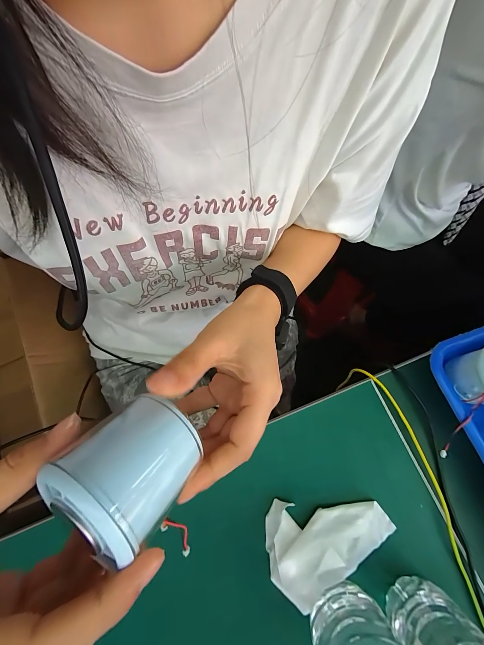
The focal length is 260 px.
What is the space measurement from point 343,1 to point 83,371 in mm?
500

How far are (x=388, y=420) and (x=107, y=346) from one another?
0.391m

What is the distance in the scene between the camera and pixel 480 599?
22.7 cm

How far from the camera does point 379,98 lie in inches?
7.34

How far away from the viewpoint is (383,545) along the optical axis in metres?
0.244

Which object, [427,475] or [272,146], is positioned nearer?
[272,146]

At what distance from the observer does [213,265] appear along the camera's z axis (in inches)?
11.67

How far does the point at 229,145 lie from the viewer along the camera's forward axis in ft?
0.602

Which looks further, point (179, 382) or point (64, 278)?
point (64, 278)

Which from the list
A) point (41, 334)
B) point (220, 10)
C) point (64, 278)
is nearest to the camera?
point (220, 10)

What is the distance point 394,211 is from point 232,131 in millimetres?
387

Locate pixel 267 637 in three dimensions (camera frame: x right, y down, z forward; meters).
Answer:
(0.022, 0.278, 0.228)

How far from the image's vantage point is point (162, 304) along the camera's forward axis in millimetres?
334

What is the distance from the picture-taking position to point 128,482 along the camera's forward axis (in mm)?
122

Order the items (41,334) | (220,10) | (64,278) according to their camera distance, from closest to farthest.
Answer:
1. (220,10)
2. (64,278)
3. (41,334)

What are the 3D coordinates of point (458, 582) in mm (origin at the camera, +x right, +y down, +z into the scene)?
(196, 236, 234)

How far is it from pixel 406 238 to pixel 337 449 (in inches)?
15.80

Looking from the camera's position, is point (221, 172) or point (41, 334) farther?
point (41, 334)

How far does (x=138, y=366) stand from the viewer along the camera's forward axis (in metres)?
0.400

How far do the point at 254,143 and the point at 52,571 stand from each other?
0.930ft

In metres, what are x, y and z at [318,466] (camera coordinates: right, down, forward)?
(0.077, 0.145, 0.261)

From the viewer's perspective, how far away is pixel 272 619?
0.233m

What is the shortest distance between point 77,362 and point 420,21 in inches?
20.83
